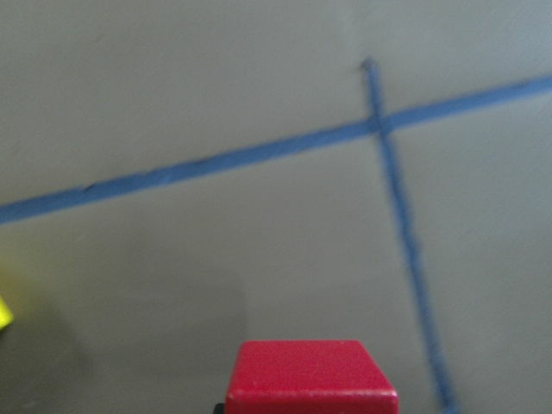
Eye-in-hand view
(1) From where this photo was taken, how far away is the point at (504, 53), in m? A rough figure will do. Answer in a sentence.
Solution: In camera coordinates, the point at (504, 53) has a depth of 0.26 meters.
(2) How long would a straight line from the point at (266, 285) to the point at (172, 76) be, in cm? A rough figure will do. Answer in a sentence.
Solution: The segment joining the point at (266, 285) and the point at (172, 76) has a length of 13 centimeters.
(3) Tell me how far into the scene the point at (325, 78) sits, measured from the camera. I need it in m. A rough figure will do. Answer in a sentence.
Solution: The point at (325, 78) is at a depth of 0.23 meters.
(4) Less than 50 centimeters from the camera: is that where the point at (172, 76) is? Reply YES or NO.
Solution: YES
